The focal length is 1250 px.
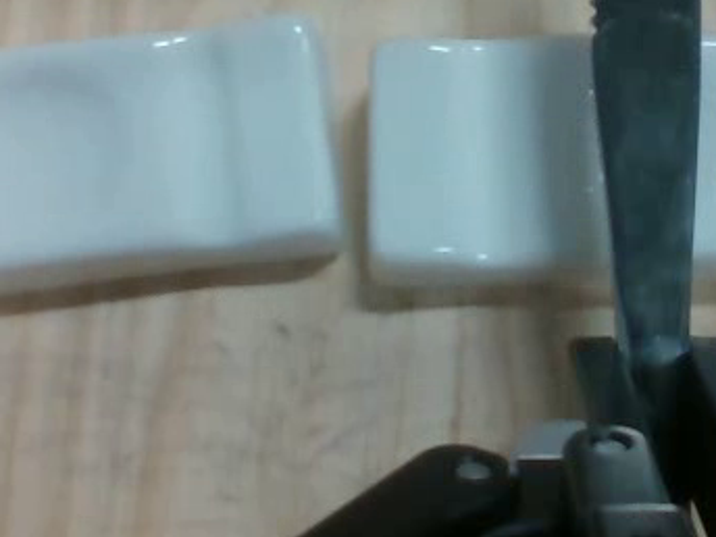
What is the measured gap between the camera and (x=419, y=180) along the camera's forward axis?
227 millimetres

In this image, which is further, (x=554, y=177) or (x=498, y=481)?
(x=554, y=177)

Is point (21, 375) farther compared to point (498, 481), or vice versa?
point (21, 375)

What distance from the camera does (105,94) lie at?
0.237m

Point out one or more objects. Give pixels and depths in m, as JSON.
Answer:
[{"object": "knife", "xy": [650, 61], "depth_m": 0.170}]

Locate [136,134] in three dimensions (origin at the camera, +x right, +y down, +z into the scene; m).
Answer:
(-0.041, -0.025, 0.236)

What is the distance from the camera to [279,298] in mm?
243

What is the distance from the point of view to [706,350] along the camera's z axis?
167mm

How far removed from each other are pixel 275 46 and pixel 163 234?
0.133ft

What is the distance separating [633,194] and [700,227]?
0.181 feet

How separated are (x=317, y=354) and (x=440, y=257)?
0.032 m

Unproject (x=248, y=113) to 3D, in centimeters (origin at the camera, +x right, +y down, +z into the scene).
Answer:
(-2.0, -2.9, 23.5)

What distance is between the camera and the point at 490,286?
0.782ft

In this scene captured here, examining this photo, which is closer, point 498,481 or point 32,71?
point 498,481

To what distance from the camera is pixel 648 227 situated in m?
0.171

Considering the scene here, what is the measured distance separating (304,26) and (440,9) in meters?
0.034

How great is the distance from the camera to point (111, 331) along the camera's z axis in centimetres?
24.5

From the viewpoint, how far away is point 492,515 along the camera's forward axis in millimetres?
131
